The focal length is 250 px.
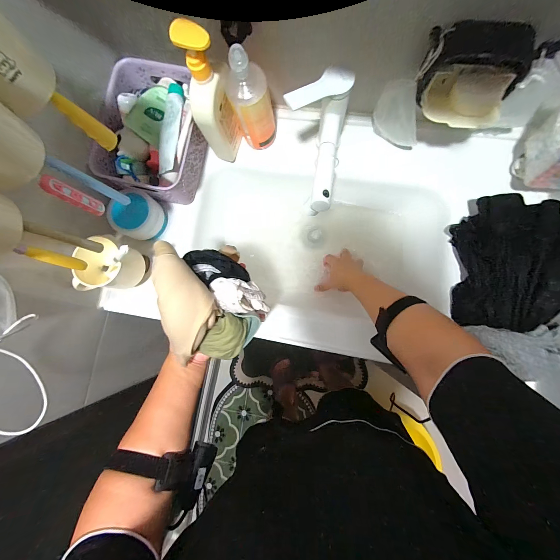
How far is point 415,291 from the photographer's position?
1.793 ft

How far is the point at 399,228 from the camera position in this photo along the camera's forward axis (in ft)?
1.879

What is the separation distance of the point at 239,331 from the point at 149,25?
590 mm

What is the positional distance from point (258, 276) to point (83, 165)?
1.265 ft

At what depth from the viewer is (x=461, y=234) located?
46.2 centimetres

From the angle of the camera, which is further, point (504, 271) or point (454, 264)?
point (454, 264)

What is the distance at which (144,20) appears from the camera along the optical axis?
465 millimetres

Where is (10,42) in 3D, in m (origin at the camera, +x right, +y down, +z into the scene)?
(-0.214, -0.189, 0.202)

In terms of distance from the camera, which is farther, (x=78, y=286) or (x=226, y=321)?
(x=78, y=286)

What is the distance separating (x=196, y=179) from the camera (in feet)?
1.764

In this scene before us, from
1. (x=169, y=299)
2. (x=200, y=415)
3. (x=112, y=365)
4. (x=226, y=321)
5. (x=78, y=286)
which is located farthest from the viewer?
(x=200, y=415)

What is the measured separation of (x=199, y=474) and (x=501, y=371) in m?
0.373

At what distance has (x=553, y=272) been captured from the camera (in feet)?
1.223

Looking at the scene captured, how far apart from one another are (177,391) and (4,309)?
9.77 inches

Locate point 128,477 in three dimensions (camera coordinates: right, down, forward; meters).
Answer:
(-0.169, 0.221, 0.285)

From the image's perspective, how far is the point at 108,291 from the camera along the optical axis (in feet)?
1.742

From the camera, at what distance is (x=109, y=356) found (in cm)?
57.2

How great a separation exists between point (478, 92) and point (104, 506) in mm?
702

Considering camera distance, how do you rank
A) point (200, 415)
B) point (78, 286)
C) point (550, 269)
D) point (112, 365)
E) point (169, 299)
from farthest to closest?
point (200, 415) > point (112, 365) > point (78, 286) > point (550, 269) > point (169, 299)

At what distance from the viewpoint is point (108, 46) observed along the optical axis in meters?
0.449

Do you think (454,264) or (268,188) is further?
(268,188)

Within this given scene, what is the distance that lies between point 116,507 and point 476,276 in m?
0.587

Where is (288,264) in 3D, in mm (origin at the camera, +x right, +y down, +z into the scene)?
(20, -37, 622)
